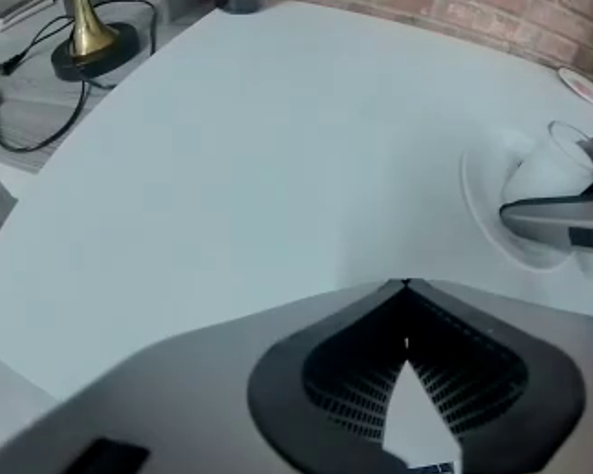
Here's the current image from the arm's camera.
1. Need depth of pixel [460, 46] from the camera. Answer in inches. Roughly is fine.
14 inches
2. Does this frame include the dish? Reply YES or NO.
YES
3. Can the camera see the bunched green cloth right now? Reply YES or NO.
NO
